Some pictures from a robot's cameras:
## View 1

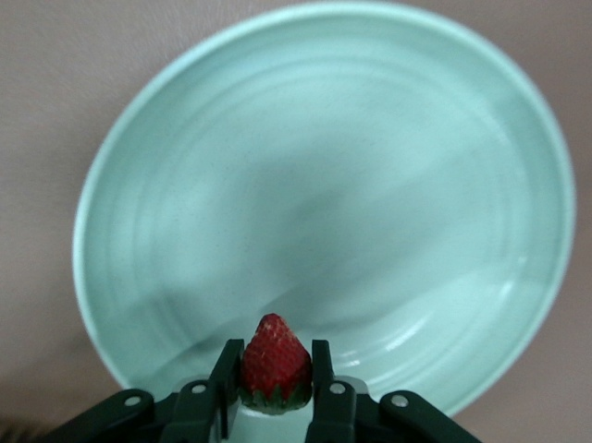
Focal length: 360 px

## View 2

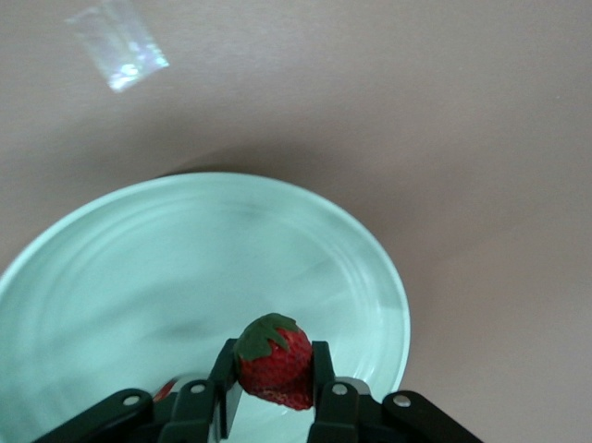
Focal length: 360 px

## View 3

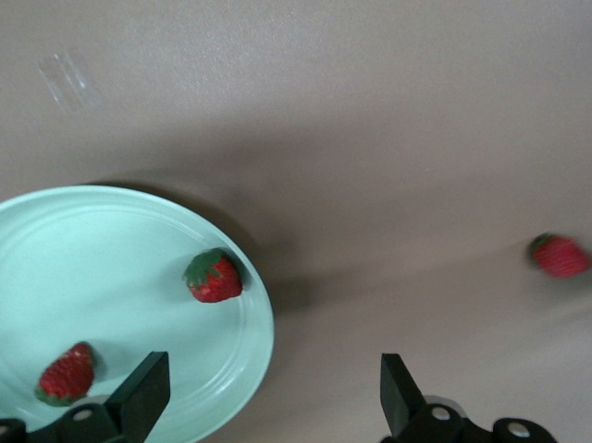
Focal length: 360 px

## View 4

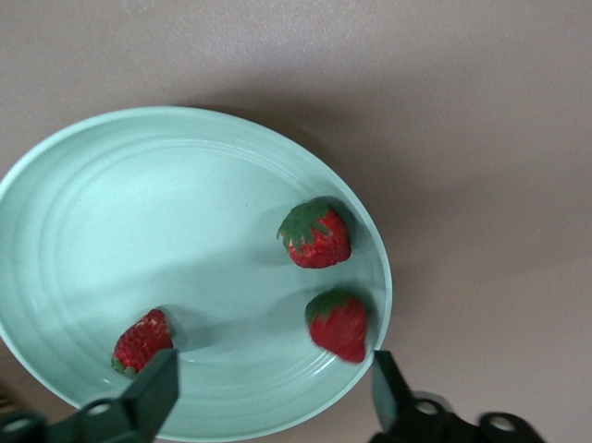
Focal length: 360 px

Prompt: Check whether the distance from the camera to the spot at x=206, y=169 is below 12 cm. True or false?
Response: false

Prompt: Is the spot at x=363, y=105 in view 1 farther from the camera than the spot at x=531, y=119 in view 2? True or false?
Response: false

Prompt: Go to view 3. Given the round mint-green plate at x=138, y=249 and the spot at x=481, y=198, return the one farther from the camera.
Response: the spot at x=481, y=198

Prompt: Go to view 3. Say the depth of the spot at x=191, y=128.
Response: about 21.4 cm

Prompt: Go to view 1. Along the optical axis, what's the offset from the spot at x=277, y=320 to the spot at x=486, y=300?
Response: about 2.5 cm

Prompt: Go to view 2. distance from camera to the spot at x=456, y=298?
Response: about 22.6 cm

